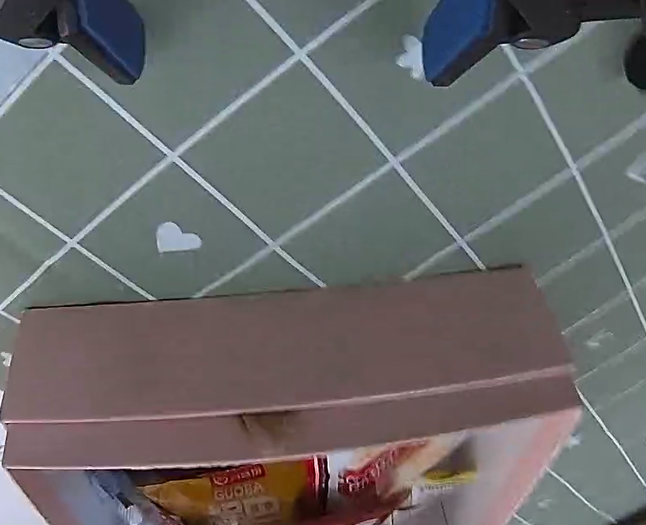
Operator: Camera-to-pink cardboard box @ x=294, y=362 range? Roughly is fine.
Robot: Somewhere near 0.21 m.
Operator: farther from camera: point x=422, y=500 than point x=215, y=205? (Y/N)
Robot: Y
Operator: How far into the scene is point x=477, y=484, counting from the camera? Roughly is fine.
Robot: Around 0.31 m.
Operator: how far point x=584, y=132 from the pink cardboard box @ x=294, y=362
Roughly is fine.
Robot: Approximately 0.13 m.
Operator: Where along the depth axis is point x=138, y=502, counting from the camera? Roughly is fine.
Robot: The depth is 0.25 m.
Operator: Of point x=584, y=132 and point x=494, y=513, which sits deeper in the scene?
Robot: The farther one is point x=494, y=513.
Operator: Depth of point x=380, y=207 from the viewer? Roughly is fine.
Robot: About 0.21 m from the camera.
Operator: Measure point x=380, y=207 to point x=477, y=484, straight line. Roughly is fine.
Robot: Around 0.18 m, point to point.
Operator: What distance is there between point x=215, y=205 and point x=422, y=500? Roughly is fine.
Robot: Around 0.22 m, point to point.
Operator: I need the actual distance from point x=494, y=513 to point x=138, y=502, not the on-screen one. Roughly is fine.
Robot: About 0.17 m, straight-line.
